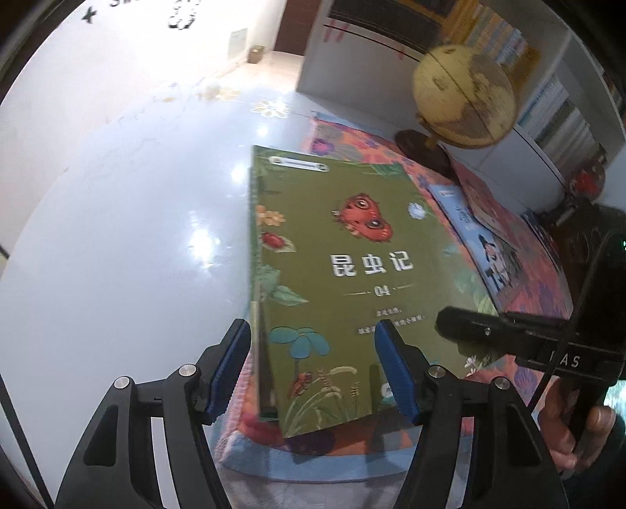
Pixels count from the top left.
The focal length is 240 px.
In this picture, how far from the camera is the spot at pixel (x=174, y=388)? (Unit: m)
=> Roughly 0.060m from the viewpoint.
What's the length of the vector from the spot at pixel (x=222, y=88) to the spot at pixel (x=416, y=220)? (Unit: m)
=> 0.454m
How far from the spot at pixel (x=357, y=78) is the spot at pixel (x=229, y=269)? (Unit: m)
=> I get 0.456m.
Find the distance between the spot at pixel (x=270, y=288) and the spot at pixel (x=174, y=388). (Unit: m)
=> ~0.085m
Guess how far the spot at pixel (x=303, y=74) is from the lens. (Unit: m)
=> 0.390m.
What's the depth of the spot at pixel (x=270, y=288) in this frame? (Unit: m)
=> Approximately 0.139m.
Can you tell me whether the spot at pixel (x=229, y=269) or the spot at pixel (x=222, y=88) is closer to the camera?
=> I'd say the spot at pixel (x=229, y=269).
